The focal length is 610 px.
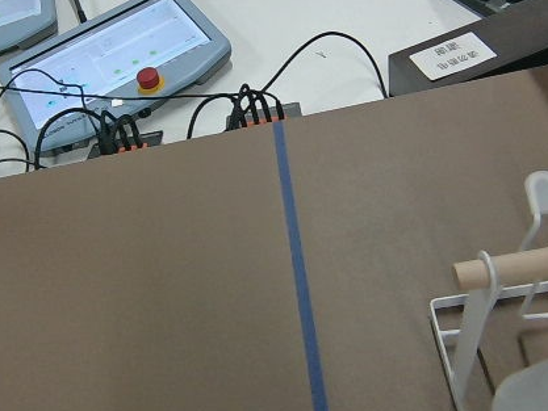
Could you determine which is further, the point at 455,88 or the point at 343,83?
the point at 343,83

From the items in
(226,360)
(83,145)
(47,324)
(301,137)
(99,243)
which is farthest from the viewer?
(83,145)

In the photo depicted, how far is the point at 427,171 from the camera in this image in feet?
1.78

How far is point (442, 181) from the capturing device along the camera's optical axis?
1.750 ft

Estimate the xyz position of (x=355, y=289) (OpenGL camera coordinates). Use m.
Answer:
(0.064, -0.066, -0.487)

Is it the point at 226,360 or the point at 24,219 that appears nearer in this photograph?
the point at 226,360

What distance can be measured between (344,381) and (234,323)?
0.10 m

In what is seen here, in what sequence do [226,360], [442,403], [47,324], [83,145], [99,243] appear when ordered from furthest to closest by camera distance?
[83,145], [99,243], [47,324], [226,360], [442,403]

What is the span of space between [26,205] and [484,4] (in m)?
0.62

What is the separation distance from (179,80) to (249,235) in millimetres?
325

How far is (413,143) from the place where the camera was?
56.3 centimetres

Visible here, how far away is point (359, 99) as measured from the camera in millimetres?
750

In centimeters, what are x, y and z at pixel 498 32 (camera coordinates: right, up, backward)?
(25.3, 19.6, -68.4)

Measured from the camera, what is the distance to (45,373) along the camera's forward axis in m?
0.49

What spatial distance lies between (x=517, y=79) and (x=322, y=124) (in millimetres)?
191

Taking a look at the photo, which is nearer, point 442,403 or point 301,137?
point 442,403

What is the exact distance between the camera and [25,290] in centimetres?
53.6

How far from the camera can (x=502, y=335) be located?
17.60 inches

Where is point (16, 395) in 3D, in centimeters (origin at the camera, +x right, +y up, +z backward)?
(-20.2, -14.9, -47.9)

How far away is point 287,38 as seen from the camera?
84.1 centimetres

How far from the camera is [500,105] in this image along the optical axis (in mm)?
573

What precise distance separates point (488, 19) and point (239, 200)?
37.7cm

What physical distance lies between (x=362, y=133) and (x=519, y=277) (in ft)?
1.02
